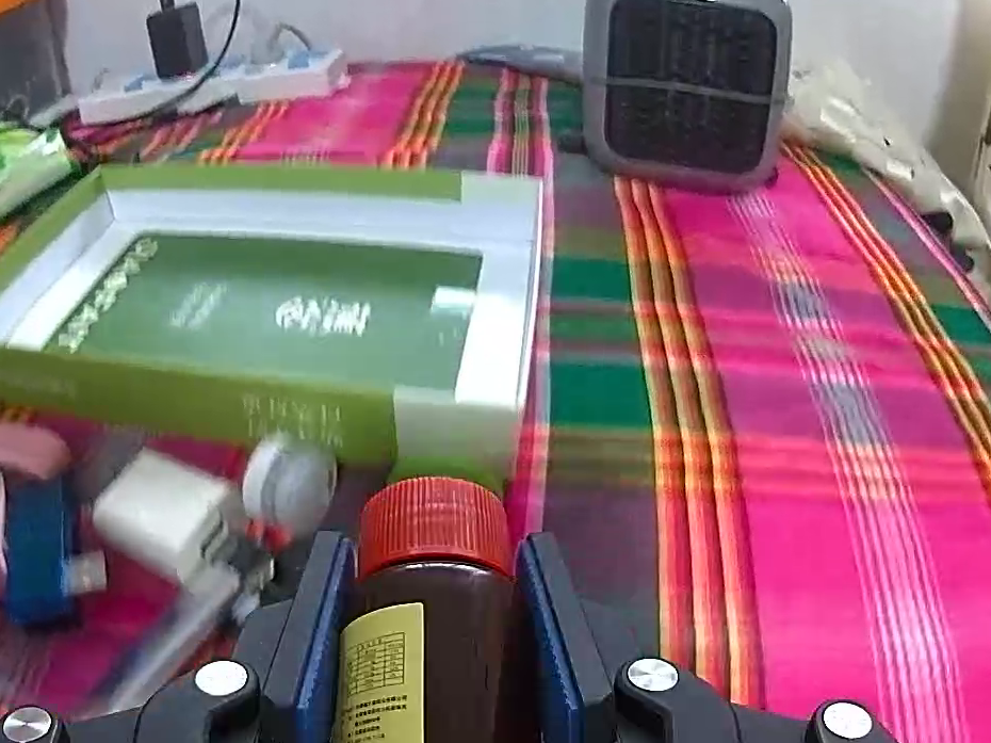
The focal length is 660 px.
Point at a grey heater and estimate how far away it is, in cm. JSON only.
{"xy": [684, 73], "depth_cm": 30.0}
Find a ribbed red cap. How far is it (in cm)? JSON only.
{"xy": [435, 516], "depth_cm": 10.5}
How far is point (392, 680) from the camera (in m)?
0.084
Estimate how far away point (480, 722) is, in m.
0.080
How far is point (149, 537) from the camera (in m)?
0.174
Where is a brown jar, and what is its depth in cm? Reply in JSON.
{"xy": [435, 732], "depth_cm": 7.8}
